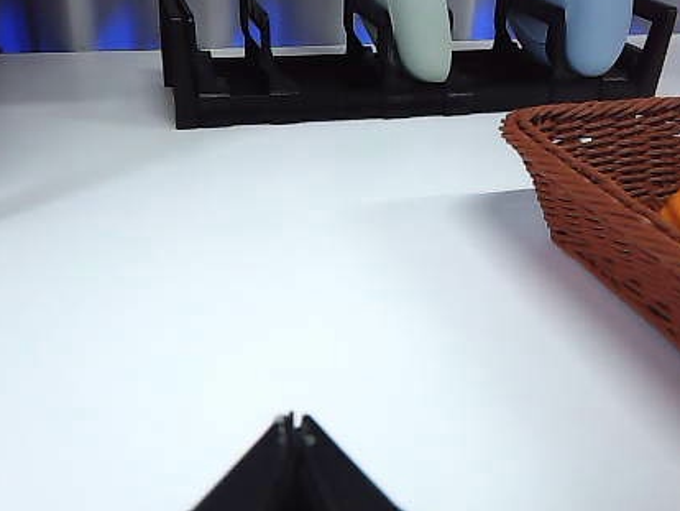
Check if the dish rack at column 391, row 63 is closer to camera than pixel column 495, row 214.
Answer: No.
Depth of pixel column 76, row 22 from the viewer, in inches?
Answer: 28.5 in.
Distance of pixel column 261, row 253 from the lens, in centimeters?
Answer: 40.6 cm.
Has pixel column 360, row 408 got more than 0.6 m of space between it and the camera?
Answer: No.
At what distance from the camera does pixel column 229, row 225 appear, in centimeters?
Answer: 43.0 cm.
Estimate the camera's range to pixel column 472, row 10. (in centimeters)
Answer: 82.1 cm.
